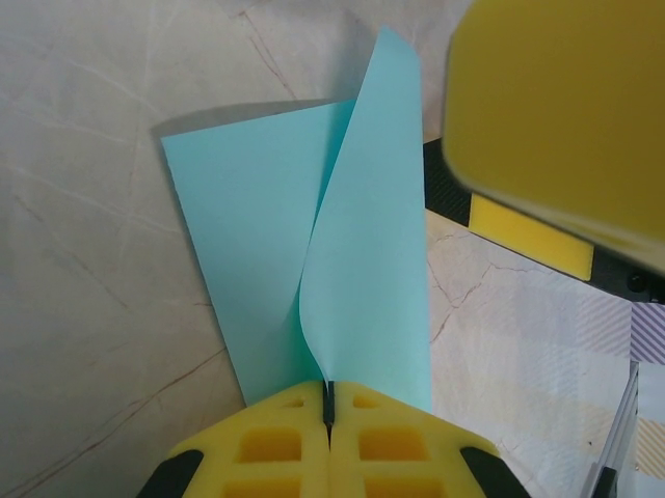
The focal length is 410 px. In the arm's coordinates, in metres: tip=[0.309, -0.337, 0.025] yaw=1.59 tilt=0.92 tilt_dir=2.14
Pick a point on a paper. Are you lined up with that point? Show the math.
Paper: pixel (250, 178)
Going straight down, the gripper lands at: (311, 397)
Gap right in the picture ≈ -0.018 m
Gap up in the picture ≈ 0.049 m
Picture right, in the arm's axes = (cos(yaw), sin(yaw)) = (cos(1.59), sin(1.59)) = (-0.019, 1.000)
Picture up, in the arm's axes = (-sin(yaw), cos(yaw)) = (-1.000, -0.019)
Move = gap right · picture right + gap up · picture up = -0.018 · (-0.019, 1.000) + 0.049 · (-1.000, -0.019) = (-0.049, -0.019) m
Goal = tip + move = (0.309, -0.337) + (-0.049, -0.019) = (0.260, -0.356) m
Distance to move = √((-0.049)² + (-0.019)²) = 0.053 m
Lined up (within 0.02 m)? 0.053 ≥ 0.02, so no
